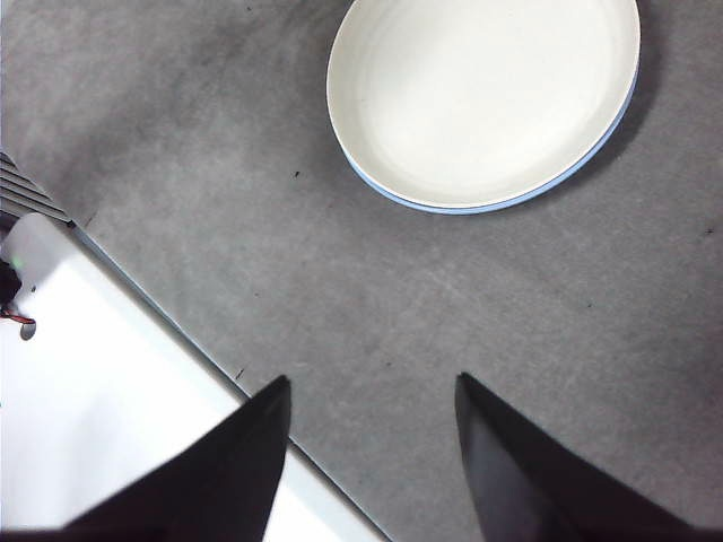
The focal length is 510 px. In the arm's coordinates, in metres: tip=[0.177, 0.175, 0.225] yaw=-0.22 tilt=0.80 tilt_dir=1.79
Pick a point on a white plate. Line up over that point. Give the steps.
White plate: at (486, 95)
Going straight down, the gripper lands at: (506, 426)
Offset right in the picture ≈ 0.006 m, ignoring height (the point only appears left of the landing spot because of the viewpoint)
Offset up in the picture ≈ 0.217 m
Picture right, in the arm's axes = (cos(yaw), sin(yaw)) = (cos(-0.22), sin(-0.22)) = (0.976, -0.218)
Picture up, in the arm's axes = (-sin(yaw), cos(yaw)) = (0.218, 0.976)
Move = offset right * picture right + offset up * picture up = 0.006 * (0.976, -0.218) + 0.217 * (0.218, 0.976) = (0.053, 0.210) m
Goal = tip + move = (0.177, 0.175) + (0.053, 0.210) = (0.230, 0.385) m
Length of the move = sqrt(0.053^2 + 0.210^2) = 0.217 m
Lined up already (within 0.02 m)? 0.217 >= 0.02, so no
